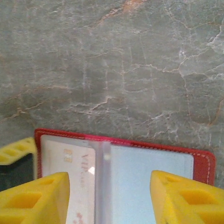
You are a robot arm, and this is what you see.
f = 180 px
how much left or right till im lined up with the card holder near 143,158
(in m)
right: 0.03

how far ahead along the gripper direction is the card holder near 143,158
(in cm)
4

